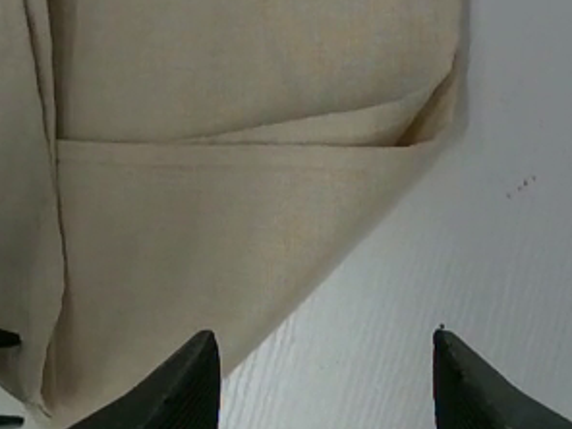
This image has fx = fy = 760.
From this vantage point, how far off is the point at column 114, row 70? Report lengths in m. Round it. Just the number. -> 0.37
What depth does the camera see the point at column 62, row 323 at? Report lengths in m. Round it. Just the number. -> 0.38
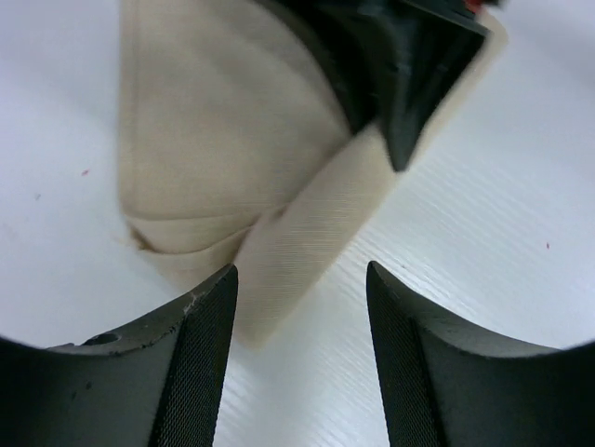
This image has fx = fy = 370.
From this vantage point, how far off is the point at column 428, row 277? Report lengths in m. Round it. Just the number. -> 0.22
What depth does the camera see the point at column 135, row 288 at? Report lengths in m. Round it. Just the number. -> 0.21
